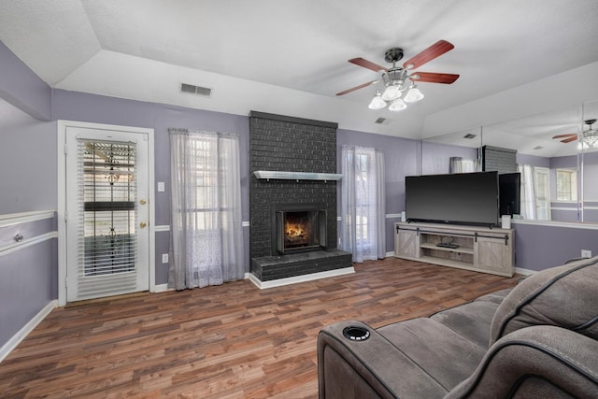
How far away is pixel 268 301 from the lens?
10.3 ft

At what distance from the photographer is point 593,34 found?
8.52ft

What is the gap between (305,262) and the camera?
389 centimetres

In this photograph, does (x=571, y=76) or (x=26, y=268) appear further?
(x=571, y=76)

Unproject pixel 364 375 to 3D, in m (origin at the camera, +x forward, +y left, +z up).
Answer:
(0.96, -0.25, -0.66)

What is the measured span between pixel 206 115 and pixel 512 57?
156 inches

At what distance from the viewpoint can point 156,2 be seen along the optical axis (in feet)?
7.09

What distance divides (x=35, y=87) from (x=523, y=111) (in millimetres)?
6390

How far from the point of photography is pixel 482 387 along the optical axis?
638 mm

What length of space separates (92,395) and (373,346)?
75.9 inches

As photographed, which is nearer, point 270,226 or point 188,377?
point 188,377

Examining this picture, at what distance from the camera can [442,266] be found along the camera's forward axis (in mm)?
4598

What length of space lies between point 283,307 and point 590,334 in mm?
2670

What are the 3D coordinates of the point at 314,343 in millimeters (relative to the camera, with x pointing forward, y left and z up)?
(2256, -136, -1268)

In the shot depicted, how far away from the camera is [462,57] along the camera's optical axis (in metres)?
3.00

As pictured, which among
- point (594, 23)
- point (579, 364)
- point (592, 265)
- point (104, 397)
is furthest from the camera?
point (594, 23)

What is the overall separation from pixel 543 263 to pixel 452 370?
4.33m

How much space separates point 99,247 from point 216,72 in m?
2.65

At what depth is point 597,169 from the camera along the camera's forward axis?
3.53m

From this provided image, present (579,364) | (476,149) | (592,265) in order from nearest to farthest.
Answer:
(579,364)
(592,265)
(476,149)

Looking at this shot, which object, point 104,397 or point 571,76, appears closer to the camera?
point 104,397

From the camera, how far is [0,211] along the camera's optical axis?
2734 millimetres

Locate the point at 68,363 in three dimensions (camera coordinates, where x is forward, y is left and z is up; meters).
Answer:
(2.03, 1.82, -1.30)
